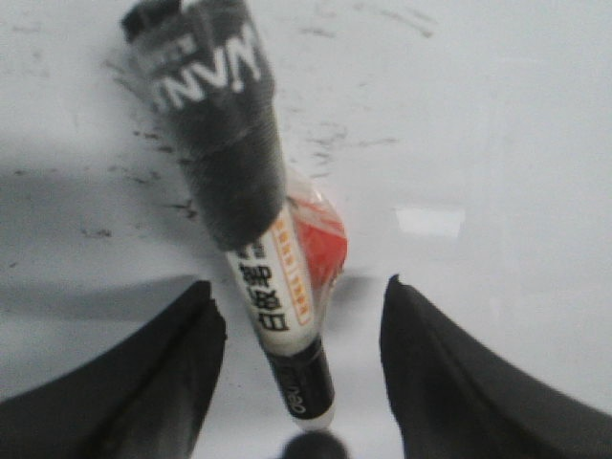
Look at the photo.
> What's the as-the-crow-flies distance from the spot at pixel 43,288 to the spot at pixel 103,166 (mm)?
45
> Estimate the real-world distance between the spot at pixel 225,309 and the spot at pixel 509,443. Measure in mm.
91
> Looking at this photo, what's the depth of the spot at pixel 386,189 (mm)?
117
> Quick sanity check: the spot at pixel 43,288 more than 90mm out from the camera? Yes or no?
yes
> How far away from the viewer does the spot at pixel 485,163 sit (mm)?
115
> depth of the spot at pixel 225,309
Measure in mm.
138
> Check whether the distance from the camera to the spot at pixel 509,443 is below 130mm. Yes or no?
yes
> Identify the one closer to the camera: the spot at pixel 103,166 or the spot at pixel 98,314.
spot at pixel 103,166
